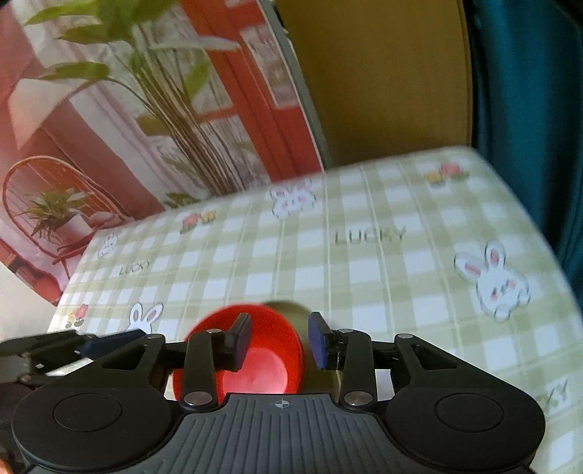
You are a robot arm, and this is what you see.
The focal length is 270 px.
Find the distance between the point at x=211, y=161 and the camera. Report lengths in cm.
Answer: 51.5 centimetres.
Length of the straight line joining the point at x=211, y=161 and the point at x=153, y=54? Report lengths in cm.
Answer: 25.0 centimetres.
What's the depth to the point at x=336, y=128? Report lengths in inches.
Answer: 17.6 inches.
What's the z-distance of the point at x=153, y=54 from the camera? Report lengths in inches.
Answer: 12.5 inches.
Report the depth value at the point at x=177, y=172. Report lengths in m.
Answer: 0.536 metres.
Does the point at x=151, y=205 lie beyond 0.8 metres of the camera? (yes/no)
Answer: No.
